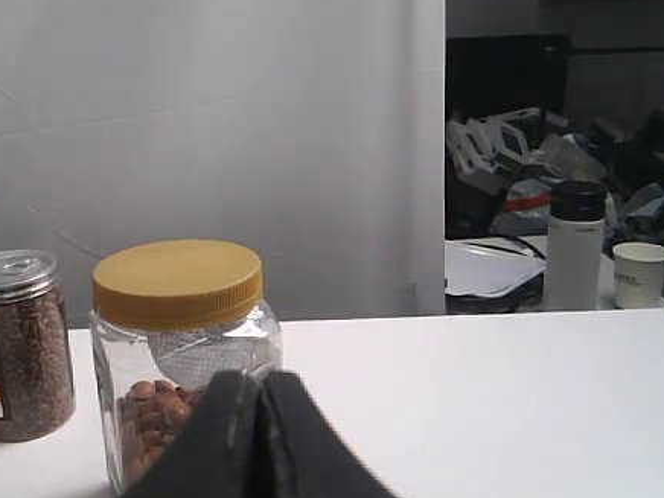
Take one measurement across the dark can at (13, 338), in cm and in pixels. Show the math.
Real size: about 13.8 cm
Edge pixels: (2, 251), (27, 440)
Apparent size = sqrt((27 - 2)^2 + (440 - 251)^2) = 191 px
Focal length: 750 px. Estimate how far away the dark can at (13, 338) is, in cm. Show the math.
Distance = focal length * real size / apparent size = 750 * 13.8 / 191 = 54.2 cm
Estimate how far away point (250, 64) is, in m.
0.886
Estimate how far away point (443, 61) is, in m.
0.869
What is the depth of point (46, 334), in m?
0.534
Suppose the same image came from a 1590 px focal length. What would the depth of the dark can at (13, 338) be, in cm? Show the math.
Distance = focal length * real size / apparent size = 1590 * 13.8 / 191 = 114.9 cm
